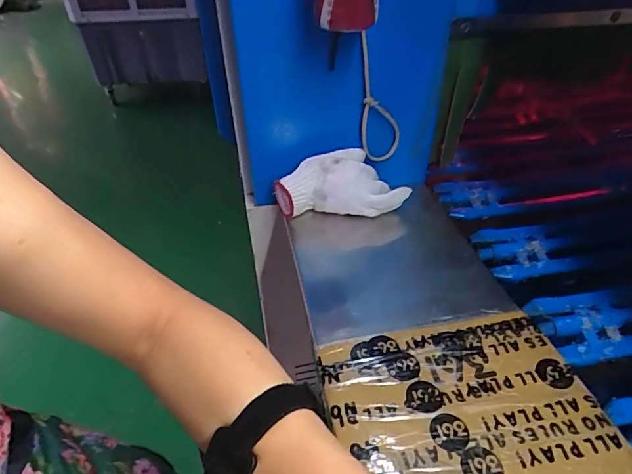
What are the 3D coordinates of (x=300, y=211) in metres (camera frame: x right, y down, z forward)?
(-0.023, -0.037, 0.619)

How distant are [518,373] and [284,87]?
0.53m

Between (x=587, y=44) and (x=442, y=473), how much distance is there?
68.1cm

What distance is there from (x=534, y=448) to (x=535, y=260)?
0.31 metres

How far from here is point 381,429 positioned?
0.38 meters

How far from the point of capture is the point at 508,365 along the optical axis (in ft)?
1.41

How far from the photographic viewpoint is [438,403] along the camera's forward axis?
40.0 cm

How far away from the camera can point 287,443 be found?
23.8cm

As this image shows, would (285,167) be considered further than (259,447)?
Yes

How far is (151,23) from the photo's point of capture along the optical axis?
251.4cm

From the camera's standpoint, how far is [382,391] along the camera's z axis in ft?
1.35

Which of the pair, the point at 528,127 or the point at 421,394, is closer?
the point at 421,394

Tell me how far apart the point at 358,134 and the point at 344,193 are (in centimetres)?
11.7

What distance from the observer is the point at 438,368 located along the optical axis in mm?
428

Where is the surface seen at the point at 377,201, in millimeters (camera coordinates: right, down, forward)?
(87, -50, 601)

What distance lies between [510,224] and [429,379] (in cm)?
34.8

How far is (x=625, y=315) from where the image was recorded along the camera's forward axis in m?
0.52

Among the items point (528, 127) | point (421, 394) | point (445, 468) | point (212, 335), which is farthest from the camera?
point (528, 127)

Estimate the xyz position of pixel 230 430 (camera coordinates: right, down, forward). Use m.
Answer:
(-0.050, 0.115, 0.254)

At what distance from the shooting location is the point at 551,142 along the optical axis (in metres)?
0.84

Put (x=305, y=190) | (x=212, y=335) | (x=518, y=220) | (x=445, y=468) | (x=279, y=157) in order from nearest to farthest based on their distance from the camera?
(x=212, y=335) → (x=445, y=468) → (x=305, y=190) → (x=518, y=220) → (x=279, y=157)

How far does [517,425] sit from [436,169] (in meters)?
0.50

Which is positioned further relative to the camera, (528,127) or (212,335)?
(528,127)
